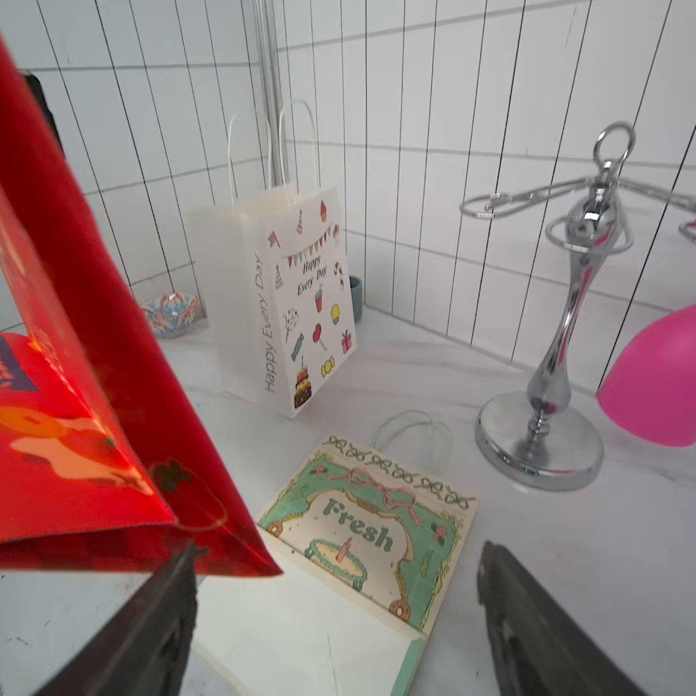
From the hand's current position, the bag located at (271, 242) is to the left.
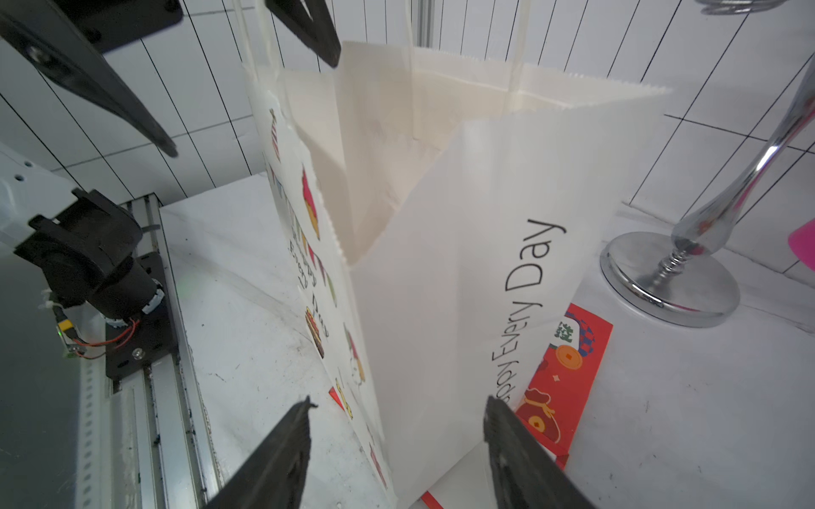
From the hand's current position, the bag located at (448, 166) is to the right.
